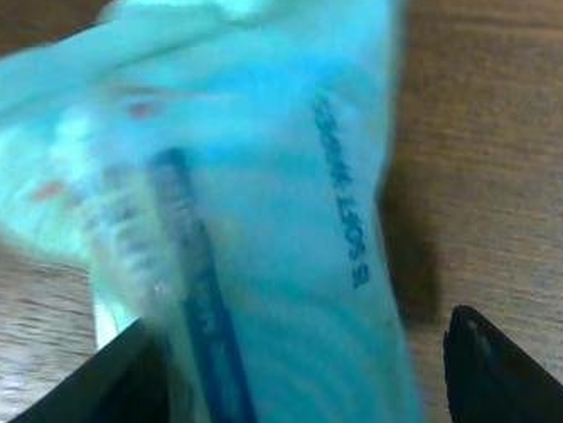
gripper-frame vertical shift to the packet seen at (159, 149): 1.4 inches up.
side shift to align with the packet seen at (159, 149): 0.9 inches to the left.
